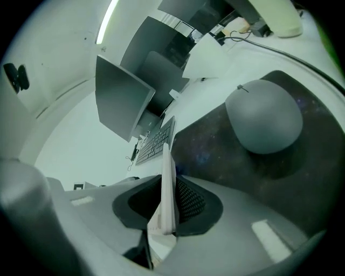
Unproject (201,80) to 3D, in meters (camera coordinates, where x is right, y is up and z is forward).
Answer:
(0.112, 0.219, 0.271)

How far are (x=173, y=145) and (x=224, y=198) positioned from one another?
0.170m

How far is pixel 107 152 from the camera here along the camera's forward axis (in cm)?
107.9

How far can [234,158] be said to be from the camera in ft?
0.241

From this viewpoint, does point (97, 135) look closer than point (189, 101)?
No

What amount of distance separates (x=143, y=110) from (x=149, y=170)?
0.835ft

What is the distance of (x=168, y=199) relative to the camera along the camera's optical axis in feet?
0.229

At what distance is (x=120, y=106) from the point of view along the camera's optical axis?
36.0cm

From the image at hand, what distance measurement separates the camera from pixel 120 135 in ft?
1.980

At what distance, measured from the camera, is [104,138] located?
1.089m

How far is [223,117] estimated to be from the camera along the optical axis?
110 millimetres

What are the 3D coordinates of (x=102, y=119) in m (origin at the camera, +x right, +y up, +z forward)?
(-0.527, 0.132, 0.502)

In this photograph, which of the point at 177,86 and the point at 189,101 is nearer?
the point at 189,101

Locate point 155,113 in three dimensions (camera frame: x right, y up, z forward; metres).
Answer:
(-0.119, 0.171, 0.563)

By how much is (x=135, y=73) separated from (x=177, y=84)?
23.0 cm

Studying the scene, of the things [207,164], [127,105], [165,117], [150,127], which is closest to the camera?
[207,164]

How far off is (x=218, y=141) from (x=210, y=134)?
2.2 cm

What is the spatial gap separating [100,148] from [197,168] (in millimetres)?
1532

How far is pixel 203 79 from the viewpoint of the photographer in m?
0.253

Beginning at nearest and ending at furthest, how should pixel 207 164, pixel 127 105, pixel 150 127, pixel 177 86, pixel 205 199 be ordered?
pixel 205 199 < pixel 207 164 < pixel 127 105 < pixel 177 86 < pixel 150 127

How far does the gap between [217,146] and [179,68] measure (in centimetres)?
39.2

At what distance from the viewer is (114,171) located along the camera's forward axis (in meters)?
1.085

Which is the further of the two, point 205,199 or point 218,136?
point 218,136
